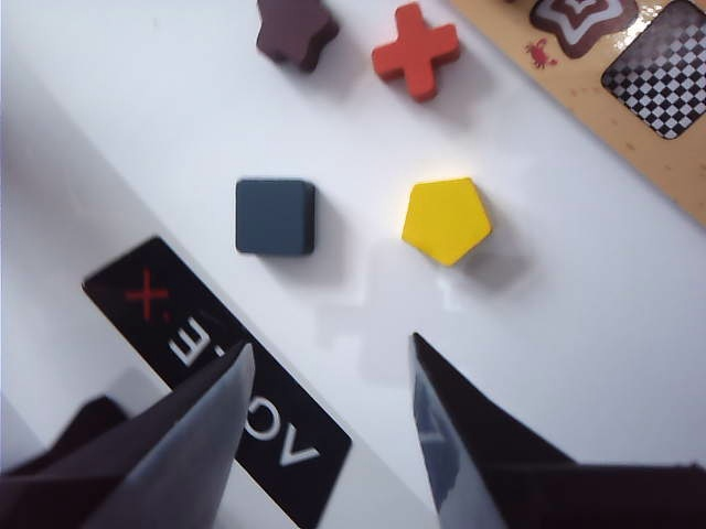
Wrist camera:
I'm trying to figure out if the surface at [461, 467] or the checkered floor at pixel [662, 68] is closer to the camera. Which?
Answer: The surface at [461, 467].
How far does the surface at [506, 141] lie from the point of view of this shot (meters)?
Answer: 0.201 meters.
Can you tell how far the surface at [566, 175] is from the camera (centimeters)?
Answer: 19.5 centimeters.
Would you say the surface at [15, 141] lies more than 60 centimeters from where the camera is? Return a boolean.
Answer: False
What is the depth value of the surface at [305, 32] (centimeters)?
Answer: 20.7 centimeters.
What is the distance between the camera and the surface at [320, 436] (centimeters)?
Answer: 23.8 centimeters.
